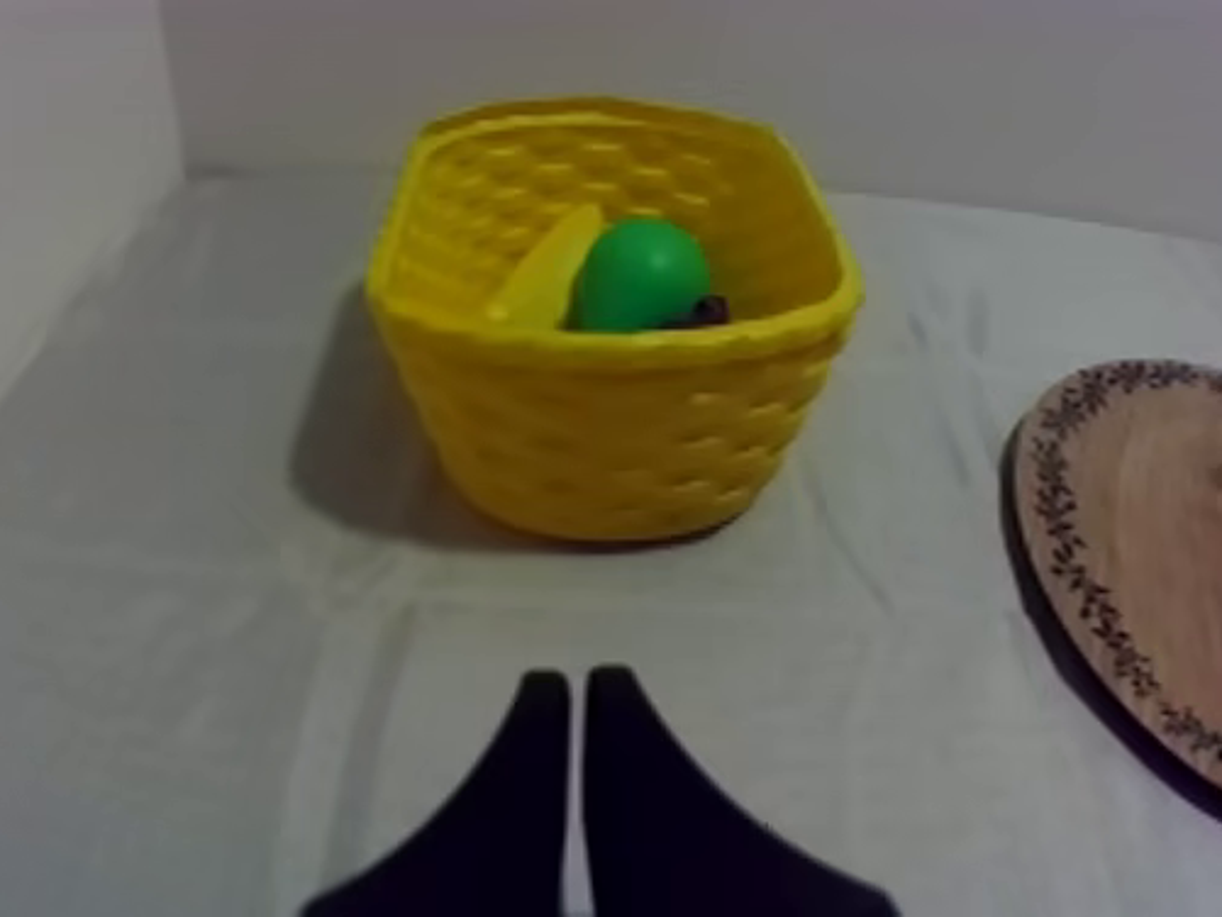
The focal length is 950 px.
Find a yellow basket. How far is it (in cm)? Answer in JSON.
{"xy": [613, 435], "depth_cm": 32.4}
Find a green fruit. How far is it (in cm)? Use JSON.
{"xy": [647, 279], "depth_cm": 43.1}
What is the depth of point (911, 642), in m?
0.345
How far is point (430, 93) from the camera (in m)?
0.635
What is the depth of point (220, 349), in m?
0.498
